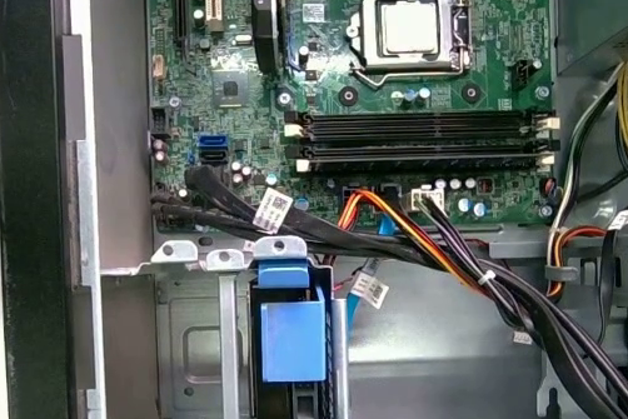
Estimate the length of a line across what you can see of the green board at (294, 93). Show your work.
True size ≈ 24.1 cm
Opposite edges: (151, 93), (549, 93)
Size in the image = 549 - 151 = 398 px
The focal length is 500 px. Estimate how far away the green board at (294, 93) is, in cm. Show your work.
Distance from the camera = focal length * true size / size in the image = 500 * 24.1 / 398 = 30.3 cm
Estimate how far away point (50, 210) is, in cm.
14.4
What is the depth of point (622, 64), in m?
0.291
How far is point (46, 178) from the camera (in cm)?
14.4
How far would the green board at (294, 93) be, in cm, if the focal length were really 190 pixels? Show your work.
Distance from the camera = focal length * true size / size in the image = 190 * 24.1 / 398 = 11.5 cm
